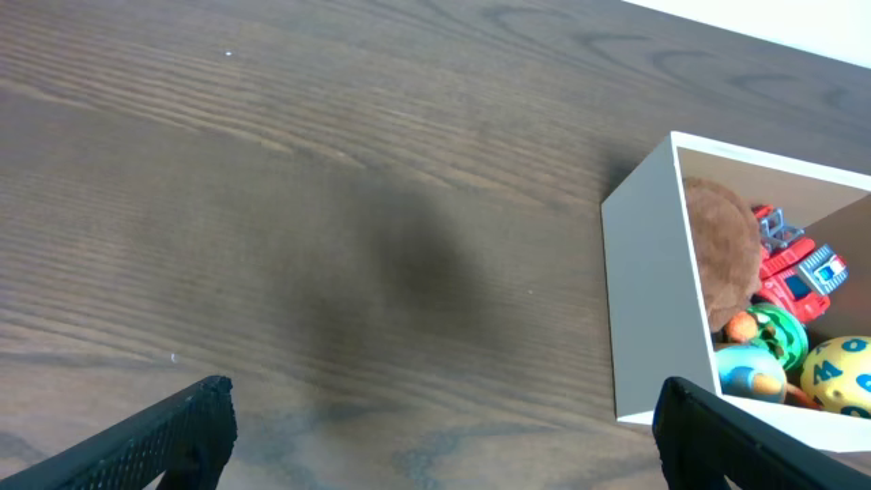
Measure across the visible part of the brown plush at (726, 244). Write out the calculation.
Physical span ≈ 9.3 cm
Edge pixels: (716, 184), (739, 311)
Span in pixels = √((739 - 716)² + (311 - 184)²) = 129 px
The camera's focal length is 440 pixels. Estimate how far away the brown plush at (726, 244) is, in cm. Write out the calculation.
Depth = focal length · physical span / span in pixels = 440 · 9.3 / 129 = 31.7 cm
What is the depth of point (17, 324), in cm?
27.2
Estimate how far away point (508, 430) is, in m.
0.30
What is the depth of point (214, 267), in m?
0.31
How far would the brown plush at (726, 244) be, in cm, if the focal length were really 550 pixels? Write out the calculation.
Depth = focal length · physical span / span in pixels = 550 · 9.3 / 129 = 39.7 cm
